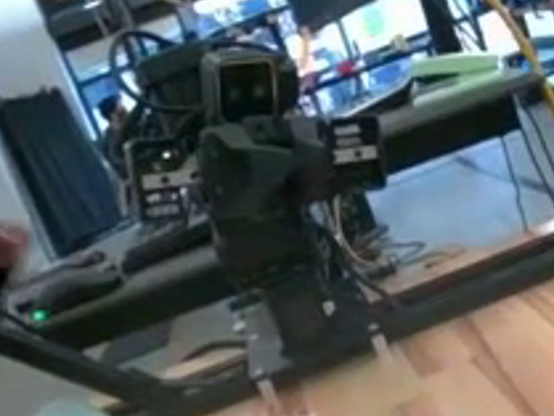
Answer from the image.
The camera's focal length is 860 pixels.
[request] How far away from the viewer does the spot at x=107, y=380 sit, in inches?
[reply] I'd say 30.1 in.
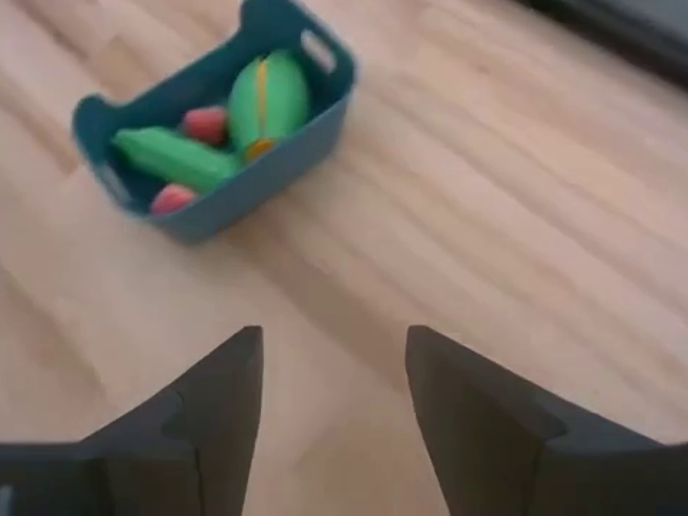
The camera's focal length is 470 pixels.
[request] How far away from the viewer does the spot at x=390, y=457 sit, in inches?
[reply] I'd say 9.7 in.
